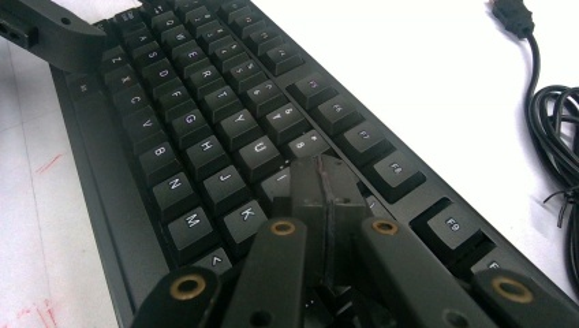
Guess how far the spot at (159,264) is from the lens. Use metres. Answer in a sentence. Seen from the camera, the spot at (159,264) lies at a depth of 0.106 m.
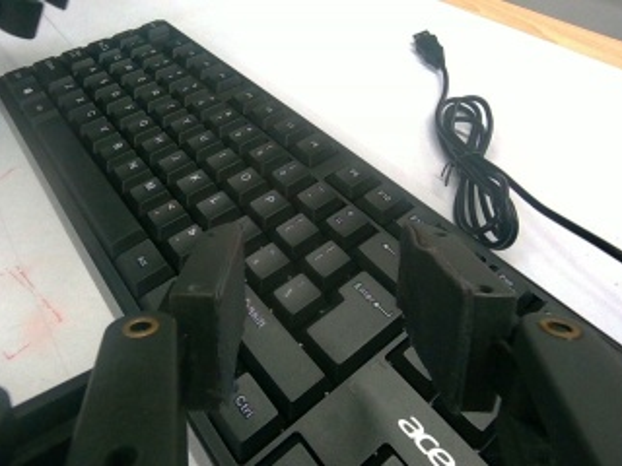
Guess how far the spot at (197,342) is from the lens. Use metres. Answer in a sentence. Seen from the camera, the spot at (197,342) lies at a depth of 0.073 m.
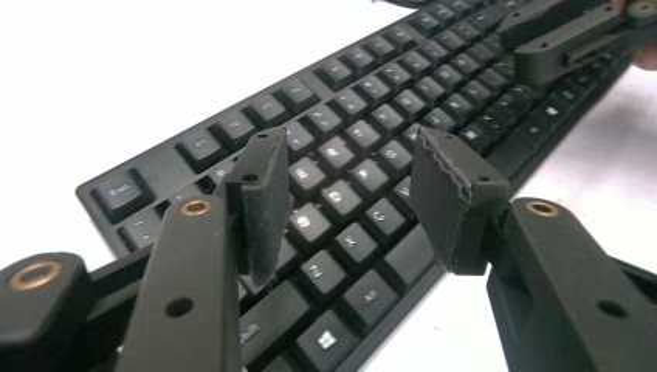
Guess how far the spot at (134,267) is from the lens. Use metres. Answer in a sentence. Seen from the camera, the spot at (134,267) lies at a depth of 0.073 m.
